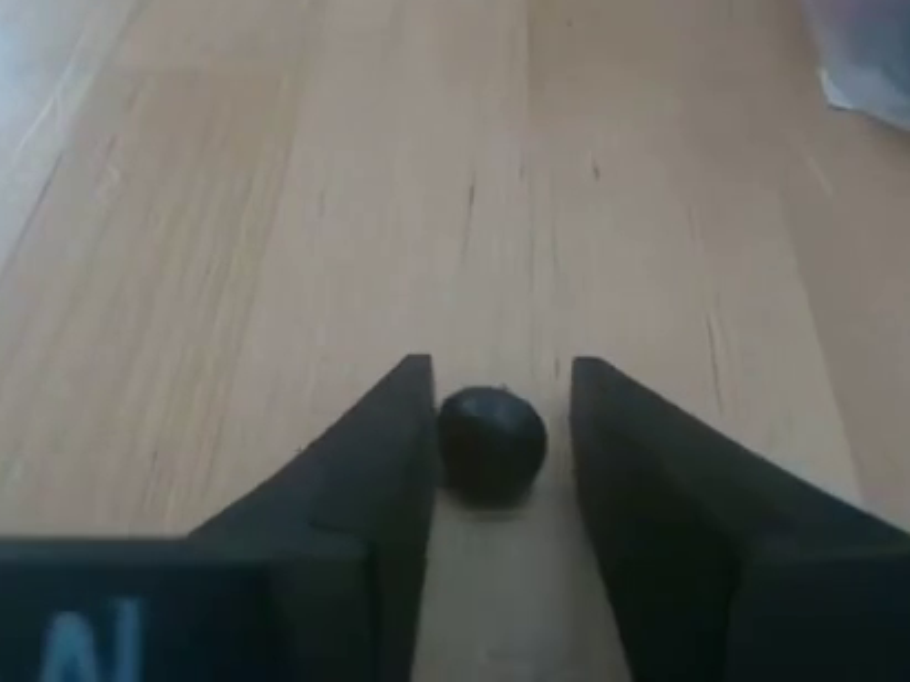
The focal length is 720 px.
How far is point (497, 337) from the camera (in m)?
0.120
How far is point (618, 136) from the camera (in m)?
0.151
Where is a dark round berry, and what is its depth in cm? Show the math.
Pixel: (490, 424)
Edges: (492, 388), (492, 505)
Size in pixels = 505 - 388 = 117 px
Physical size ≈ 1.6 cm
Distance from the camera = focal length · physical size / size in pixels = 720 · 1.6 / 117 = 9.8 cm
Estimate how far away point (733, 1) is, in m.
0.182
